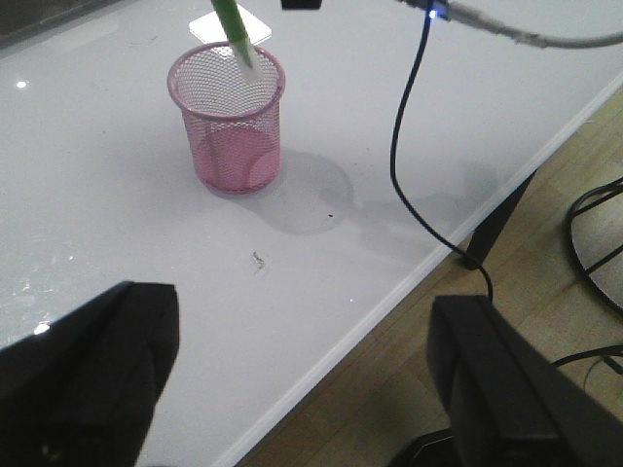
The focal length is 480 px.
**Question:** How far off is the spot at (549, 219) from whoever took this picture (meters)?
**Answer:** Around 1.360 meters.

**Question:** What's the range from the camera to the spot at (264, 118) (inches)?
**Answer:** Depth: 14.1 inches.

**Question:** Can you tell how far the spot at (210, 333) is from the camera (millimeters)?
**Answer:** About 357 millimeters from the camera.

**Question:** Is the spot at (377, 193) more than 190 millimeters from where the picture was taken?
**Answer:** yes

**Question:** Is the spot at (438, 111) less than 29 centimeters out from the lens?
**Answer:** no

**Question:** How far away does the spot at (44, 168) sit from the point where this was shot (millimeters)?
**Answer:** Around 435 millimeters.

